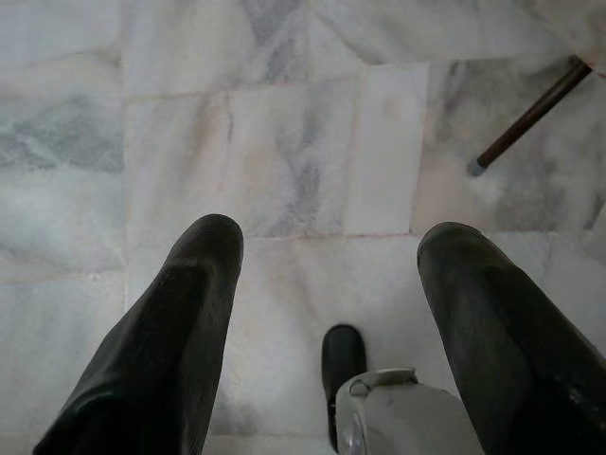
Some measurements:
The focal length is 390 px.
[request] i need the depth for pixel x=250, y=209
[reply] 66.1 cm.
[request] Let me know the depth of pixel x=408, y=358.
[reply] 60.8 cm.
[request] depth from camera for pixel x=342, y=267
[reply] 63.5 cm.
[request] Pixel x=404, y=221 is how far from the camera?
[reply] 63.7 cm.
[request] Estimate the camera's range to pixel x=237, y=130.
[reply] 68.3 cm.
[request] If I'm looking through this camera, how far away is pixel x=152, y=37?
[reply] 72.8 cm.
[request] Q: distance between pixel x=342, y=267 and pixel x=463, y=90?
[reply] 37.2 cm.
